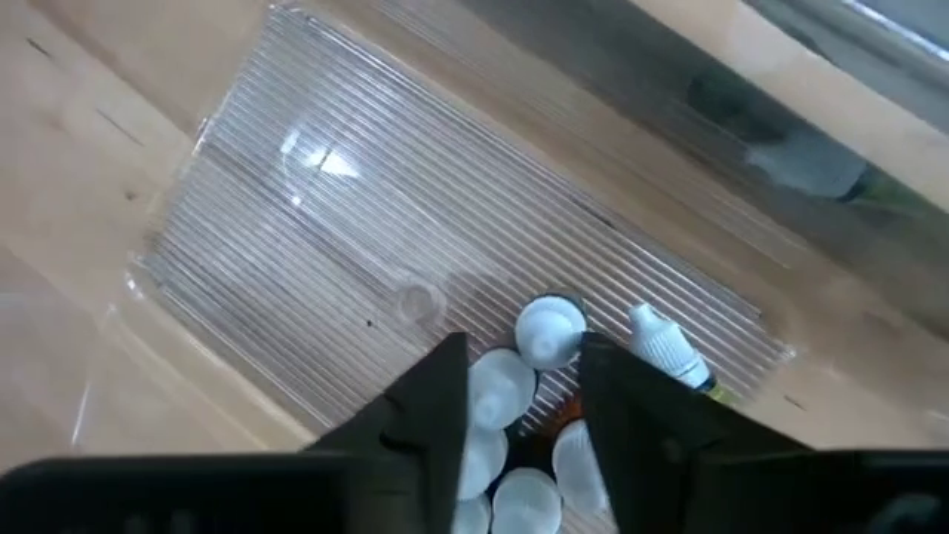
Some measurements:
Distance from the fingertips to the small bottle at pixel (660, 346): 54 millimetres.
